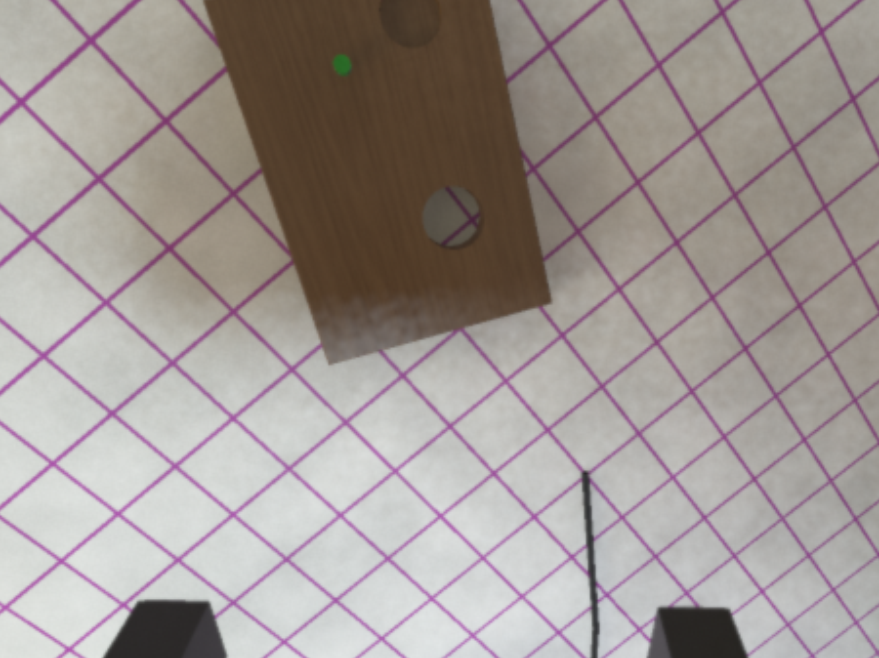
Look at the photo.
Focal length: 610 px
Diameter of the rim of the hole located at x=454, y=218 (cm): 2
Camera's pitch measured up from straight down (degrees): 15
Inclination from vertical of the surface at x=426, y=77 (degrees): 90
